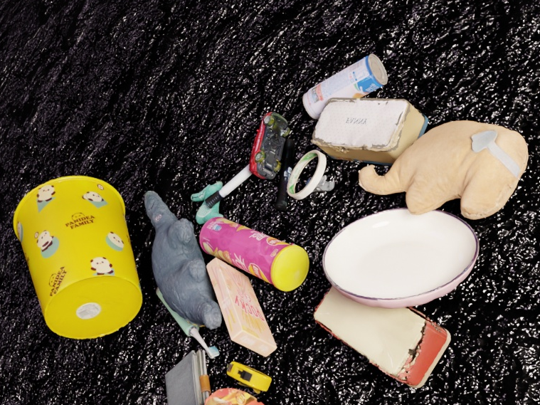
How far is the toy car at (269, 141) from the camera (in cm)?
114.8
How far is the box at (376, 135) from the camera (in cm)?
98.8
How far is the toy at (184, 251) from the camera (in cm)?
112.4
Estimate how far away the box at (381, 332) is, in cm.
83.4
